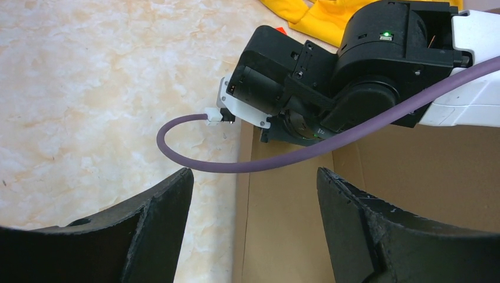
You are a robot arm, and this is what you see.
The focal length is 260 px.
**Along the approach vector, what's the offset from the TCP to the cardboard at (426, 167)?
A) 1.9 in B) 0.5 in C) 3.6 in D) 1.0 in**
C

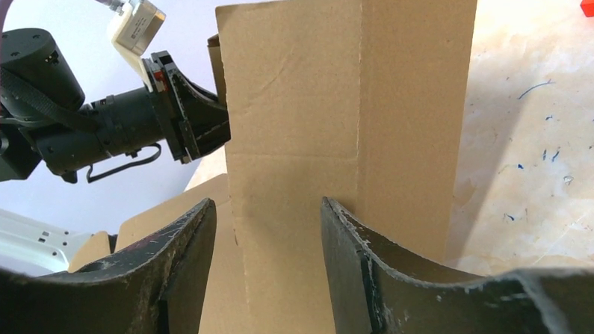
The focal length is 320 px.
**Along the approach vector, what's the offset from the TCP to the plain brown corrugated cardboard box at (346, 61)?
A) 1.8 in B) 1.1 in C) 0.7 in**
B

